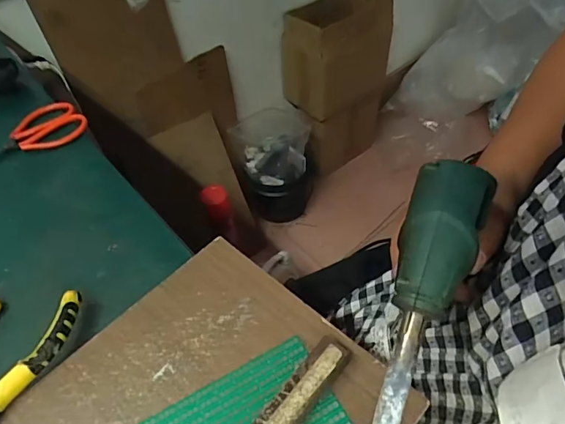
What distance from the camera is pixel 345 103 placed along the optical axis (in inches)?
42.67

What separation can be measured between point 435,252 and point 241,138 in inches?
34.51

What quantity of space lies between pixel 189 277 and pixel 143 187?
67.2cm

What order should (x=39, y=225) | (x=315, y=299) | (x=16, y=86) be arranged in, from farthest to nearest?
1. (x=16, y=86)
2. (x=315, y=299)
3. (x=39, y=225)

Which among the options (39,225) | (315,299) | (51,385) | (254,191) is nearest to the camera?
(51,385)

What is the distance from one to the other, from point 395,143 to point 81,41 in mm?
843

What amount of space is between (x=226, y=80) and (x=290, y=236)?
441 millimetres

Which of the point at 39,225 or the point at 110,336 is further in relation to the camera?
the point at 39,225

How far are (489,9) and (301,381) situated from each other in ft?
3.318

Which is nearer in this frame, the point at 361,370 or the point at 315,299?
the point at 361,370

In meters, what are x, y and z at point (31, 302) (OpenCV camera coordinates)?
(-0.201, 0.072, 0.344)

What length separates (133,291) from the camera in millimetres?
344

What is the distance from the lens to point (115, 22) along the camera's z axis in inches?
30.95

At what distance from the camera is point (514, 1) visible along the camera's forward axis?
0.985 metres

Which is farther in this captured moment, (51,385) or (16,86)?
(16,86)

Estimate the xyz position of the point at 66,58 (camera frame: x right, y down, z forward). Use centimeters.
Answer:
(-41.1, -29.2, 82.2)

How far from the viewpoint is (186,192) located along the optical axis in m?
1.003

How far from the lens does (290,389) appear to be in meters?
0.262

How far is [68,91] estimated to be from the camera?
2.387 feet

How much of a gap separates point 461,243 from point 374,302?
0.204 m

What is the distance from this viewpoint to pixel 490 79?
1122mm

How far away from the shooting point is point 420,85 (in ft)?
4.080

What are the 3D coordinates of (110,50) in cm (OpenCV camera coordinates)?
(-32.9, -30.9, 82.3)
